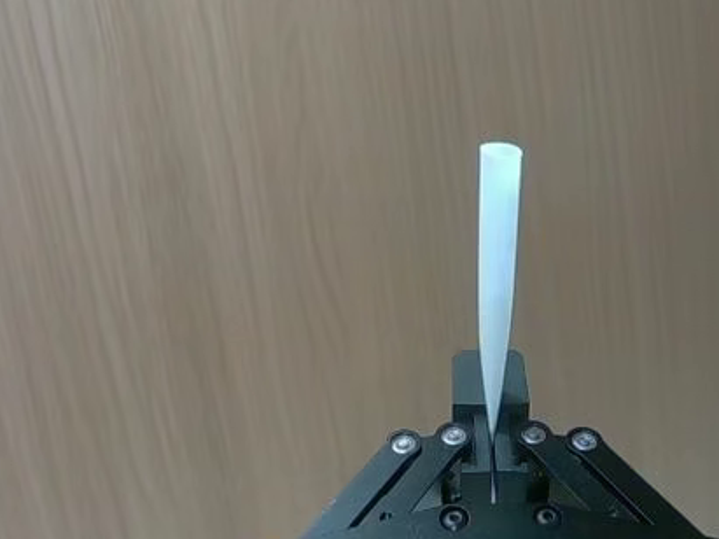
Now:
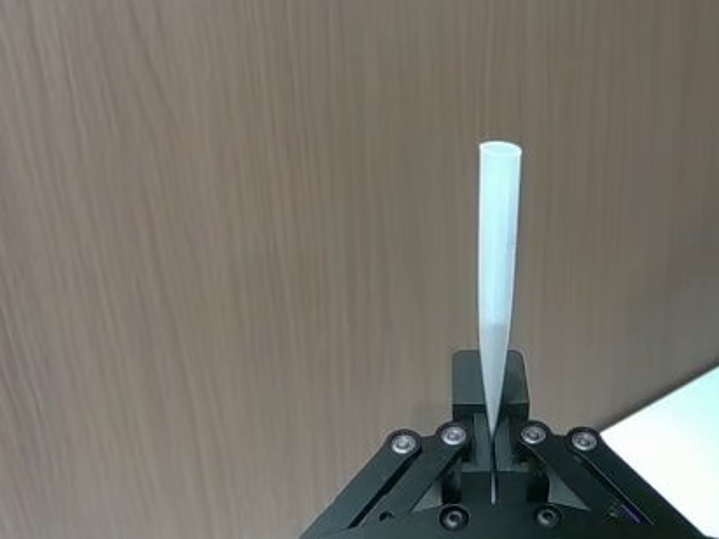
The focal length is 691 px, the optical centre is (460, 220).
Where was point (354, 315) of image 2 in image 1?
hidden
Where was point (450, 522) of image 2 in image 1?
on the gripper
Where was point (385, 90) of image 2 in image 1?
hidden
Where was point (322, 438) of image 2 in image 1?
out of view
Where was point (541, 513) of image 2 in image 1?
on the gripper
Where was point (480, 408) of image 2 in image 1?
on the gripper
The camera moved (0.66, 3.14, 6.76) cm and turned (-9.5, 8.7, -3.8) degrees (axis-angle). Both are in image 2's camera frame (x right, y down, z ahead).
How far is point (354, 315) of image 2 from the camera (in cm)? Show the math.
Match in image 1: hidden, so can't triangulate
Depth ≈ 39.6 cm
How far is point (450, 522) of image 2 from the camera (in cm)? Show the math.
Match in image 1: it moves with the camera, so can't triangulate
Depth ≈ 13.6 cm
